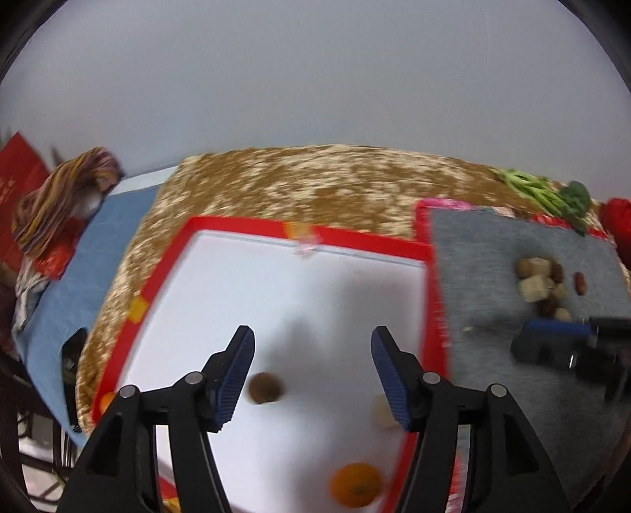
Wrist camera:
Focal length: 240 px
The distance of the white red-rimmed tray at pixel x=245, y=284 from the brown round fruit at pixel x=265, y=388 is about 100 mm.
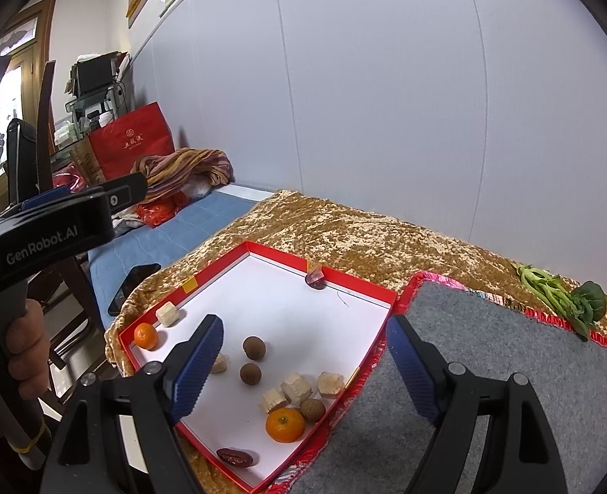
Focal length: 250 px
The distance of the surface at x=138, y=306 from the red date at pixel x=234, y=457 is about 285 mm.
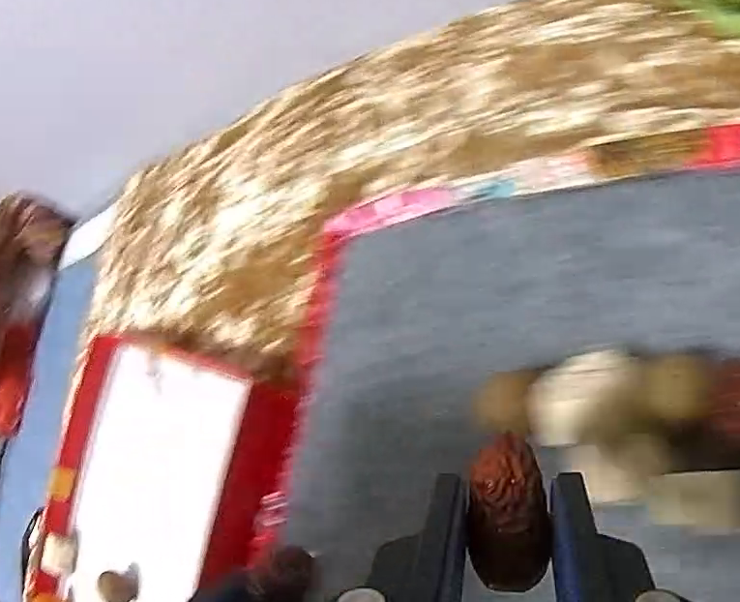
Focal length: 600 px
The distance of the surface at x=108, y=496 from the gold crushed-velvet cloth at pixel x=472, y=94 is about 358 mm.
